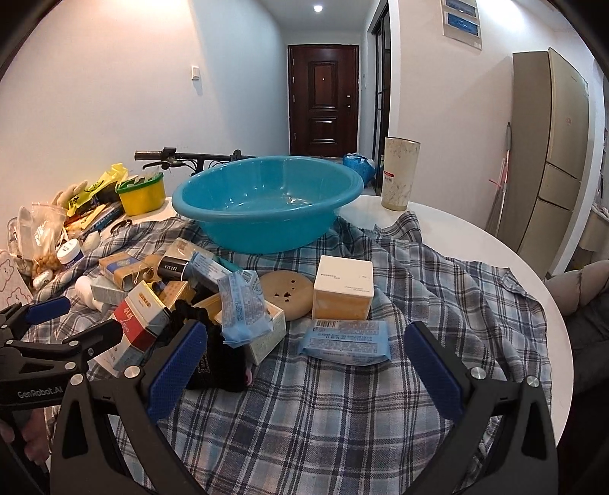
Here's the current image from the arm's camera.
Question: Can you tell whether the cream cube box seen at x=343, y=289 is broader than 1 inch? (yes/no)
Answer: Yes

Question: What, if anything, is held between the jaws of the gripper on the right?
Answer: Nothing is held.

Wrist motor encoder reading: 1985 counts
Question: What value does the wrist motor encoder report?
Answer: The wrist motor encoder reports 1985 counts.

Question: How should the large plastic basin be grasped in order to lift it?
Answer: Firmly by its rim, keeping it level.

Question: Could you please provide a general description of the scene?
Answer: The photo shows an indoor space in which a white table is partly covered by a plaid cloth bearing a cluster of small boxes, packets and other items. A large basin stands towards the back of the table, and a hallway leading to a dark door is visible beyond it. Parts of robotic grippers appear in the foreground.

